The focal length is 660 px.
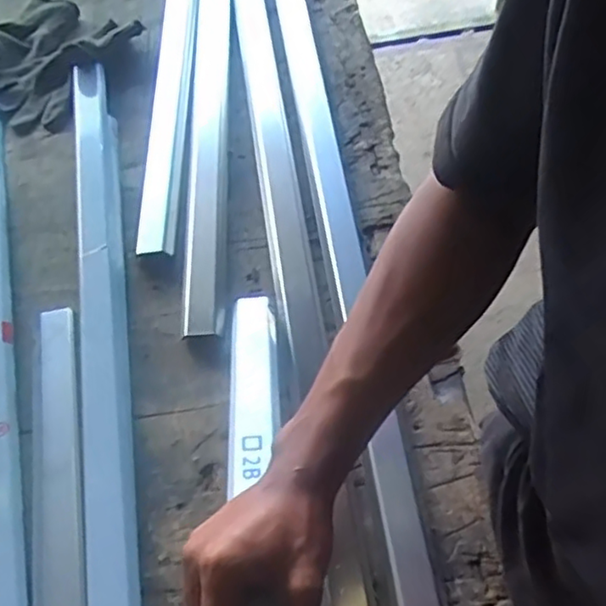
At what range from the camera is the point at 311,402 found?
1.426ft

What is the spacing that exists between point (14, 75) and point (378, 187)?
510mm

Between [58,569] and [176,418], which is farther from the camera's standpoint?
[176,418]

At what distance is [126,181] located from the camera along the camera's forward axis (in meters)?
0.772

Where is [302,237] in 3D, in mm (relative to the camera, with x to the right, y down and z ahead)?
(-1, -71, 718)

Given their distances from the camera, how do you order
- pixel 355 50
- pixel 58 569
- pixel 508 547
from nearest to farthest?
1. pixel 508 547
2. pixel 58 569
3. pixel 355 50

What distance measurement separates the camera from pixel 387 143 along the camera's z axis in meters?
0.789

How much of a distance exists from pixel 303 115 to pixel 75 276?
1.097ft

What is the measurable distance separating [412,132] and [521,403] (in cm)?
155.8

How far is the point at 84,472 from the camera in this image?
59.2 cm

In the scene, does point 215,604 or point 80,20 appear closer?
point 215,604

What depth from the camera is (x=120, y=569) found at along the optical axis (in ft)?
1.758

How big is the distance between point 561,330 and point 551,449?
0.254ft

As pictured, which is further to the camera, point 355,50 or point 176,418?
point 355,50

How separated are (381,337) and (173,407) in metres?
0.272

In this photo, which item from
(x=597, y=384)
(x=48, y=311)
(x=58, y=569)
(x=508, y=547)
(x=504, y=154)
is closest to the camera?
(x=597, y=384)

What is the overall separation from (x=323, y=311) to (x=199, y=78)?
1.276 feet

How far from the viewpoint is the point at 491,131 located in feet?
1.292

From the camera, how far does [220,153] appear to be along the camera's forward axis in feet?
2.635

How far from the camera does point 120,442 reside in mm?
602

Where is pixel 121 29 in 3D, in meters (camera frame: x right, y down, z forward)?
(-0.244, -0.368, 0.898)

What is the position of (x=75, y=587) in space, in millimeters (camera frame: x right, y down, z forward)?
(-191, 239, 534)

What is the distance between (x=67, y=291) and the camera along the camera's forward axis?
705mm
